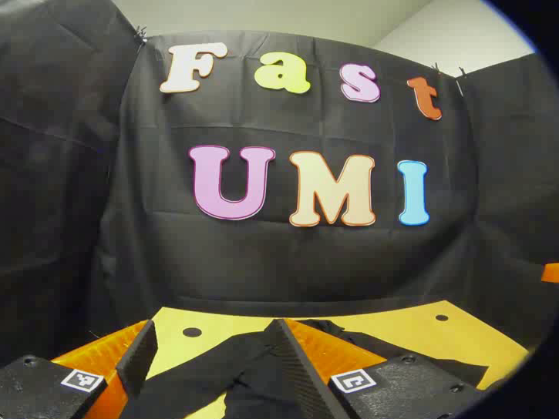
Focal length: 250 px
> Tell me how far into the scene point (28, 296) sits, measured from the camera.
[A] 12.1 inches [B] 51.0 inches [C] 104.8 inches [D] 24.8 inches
A
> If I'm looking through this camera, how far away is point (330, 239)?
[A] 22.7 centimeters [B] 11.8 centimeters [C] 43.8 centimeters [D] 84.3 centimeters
D
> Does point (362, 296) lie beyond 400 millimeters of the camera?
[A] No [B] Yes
B
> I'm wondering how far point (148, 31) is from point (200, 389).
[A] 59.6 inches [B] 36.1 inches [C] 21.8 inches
A
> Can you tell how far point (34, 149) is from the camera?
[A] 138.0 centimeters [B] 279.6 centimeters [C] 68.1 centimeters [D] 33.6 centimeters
D
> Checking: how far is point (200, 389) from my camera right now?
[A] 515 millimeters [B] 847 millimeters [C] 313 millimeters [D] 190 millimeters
C
